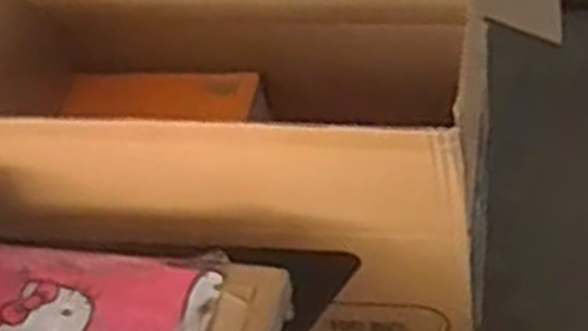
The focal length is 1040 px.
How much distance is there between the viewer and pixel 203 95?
1.097 m

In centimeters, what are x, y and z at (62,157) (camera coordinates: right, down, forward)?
(-18.2, -0.7, 84.3)

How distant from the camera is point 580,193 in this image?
164.0cm

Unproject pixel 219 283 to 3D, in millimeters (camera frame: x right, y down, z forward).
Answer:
(-54, 87, 772)

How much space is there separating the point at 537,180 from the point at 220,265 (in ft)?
3.217

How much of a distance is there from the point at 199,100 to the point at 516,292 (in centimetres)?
65.7

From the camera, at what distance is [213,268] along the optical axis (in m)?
0.780

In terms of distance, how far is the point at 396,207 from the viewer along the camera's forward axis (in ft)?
2.645

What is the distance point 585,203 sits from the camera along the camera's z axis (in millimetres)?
1630

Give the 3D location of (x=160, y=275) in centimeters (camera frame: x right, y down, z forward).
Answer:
(-10.0, 8.2, 79.3)

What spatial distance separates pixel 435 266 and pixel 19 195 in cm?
34.7

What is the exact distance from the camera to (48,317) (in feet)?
2.532

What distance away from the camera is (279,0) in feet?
3.175

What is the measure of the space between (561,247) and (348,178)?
86.8 centimetres

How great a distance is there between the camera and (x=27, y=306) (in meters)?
0.786

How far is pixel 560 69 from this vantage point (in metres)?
1.821
